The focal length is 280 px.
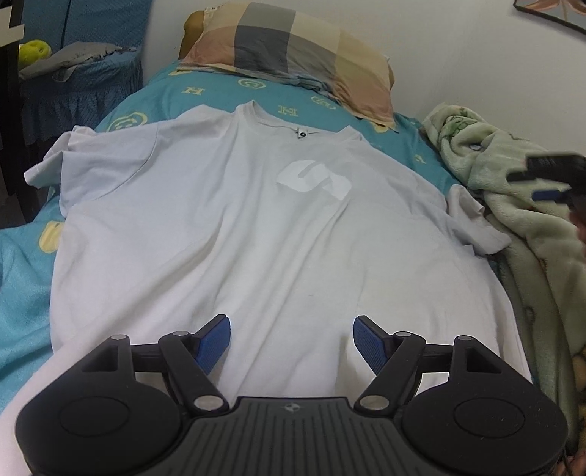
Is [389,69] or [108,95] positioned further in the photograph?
[389,69]

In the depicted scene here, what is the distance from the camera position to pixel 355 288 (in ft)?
0.76

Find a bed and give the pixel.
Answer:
[21,262]

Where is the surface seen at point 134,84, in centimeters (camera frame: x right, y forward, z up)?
(-56.1, 79.0, 56.0)

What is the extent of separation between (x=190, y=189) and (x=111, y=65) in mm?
675

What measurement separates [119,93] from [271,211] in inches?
29.91

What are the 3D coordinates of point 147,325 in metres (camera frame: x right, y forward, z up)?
(-0.087, 0.149, -0.052)

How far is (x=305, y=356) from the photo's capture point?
176 mm

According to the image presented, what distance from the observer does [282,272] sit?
0.740 feet

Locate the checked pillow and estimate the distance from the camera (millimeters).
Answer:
[290,53], 756 millimeters

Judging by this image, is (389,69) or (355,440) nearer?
(355,440)

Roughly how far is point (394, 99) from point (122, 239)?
136.4cm

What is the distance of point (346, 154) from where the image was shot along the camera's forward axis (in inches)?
17.02

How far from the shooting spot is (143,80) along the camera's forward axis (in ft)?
3.12

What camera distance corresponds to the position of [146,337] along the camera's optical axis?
142 mm

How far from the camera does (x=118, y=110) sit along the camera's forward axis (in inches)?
16.38

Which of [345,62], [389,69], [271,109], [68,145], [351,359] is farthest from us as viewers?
[389,69]

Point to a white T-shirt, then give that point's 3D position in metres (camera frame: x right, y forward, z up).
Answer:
(222, 231), at (-0.060, 0.236, 0.005)

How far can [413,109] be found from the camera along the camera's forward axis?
124.8 cm

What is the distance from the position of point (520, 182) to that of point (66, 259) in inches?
26.06
